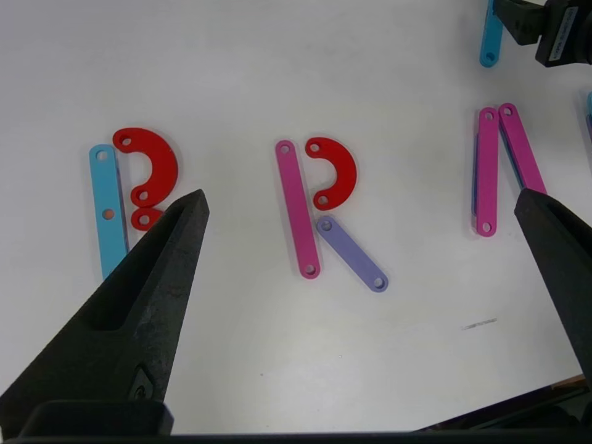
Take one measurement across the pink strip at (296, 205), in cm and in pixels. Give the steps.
Real size: about 13.0 cm
Edge pixels: (284, 140), (311, 278)
Size in the image = sqrt((311 - 284)^2 + (278 - 140)^2) = 141 px
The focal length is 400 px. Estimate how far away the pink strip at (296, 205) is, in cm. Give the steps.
Distance from the camera = focal length * real size / size in the image = 400 * 13.0 / 141 = 36.9 cm
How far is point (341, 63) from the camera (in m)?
0.394
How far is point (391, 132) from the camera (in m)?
0.392
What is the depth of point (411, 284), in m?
0.373
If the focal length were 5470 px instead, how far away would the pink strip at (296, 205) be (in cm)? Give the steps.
Distance from the camera = focal length * real size / size in the image = 5470 * 13.0 / 141 = 504.3 cm
